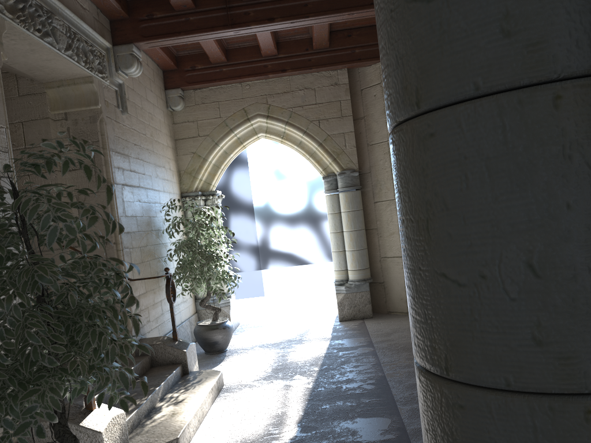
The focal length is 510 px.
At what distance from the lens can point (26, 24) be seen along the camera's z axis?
3.02 meters

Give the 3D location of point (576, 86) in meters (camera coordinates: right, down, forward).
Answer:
(0.20, -0.11, 0.37)

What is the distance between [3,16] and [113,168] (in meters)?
1.48

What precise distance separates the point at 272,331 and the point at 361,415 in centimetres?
293

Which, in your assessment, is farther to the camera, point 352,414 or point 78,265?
point 352,414

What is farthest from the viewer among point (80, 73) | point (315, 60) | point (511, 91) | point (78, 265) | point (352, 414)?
point (315, 60)

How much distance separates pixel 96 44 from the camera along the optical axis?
405 cm

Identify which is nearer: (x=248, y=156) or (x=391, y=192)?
(x=391, y=192)

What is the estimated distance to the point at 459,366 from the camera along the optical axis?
433mm

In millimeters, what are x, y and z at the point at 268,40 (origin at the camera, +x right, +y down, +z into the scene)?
(-281, -2145, 5357)

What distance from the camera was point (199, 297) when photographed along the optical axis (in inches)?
241

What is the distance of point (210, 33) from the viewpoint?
444cm

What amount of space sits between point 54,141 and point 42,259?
110 inches

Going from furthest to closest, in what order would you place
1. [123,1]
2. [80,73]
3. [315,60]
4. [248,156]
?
[248,156]
[315,60]
[123,1]
[80,73]

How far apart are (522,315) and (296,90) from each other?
5.90 m

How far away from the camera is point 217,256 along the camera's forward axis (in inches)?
192

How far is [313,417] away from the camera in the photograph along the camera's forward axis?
10.4 feet

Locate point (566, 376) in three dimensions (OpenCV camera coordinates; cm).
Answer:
(20, 10, 38)

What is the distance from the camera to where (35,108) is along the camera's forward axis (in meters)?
3.99

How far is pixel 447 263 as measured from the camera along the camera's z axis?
0.43 m

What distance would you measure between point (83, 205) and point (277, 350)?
3523 mm

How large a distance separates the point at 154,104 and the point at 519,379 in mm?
5564

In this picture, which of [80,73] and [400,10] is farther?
[80,73]
